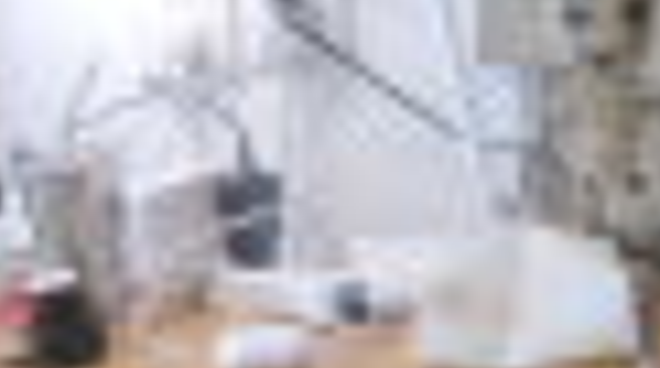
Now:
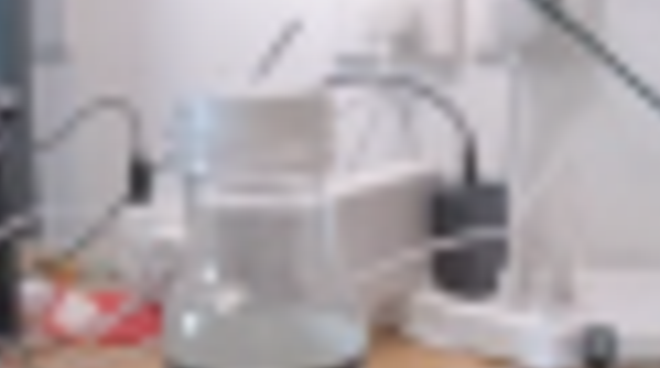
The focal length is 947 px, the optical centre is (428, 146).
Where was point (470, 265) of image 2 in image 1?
[255, 240]
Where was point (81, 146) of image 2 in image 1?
out of view
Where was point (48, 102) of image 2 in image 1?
out of view
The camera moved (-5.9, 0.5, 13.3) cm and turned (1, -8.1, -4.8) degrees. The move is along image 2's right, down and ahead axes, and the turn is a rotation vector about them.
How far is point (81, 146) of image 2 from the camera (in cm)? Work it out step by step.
Match in image 1: out of view, so can't triangulate
Depth by eye ~ 69.6 cm
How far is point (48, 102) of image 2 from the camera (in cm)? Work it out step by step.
Match in image 1: out of view, so can't triangulate
Depth by eye ~ 69.6 cm
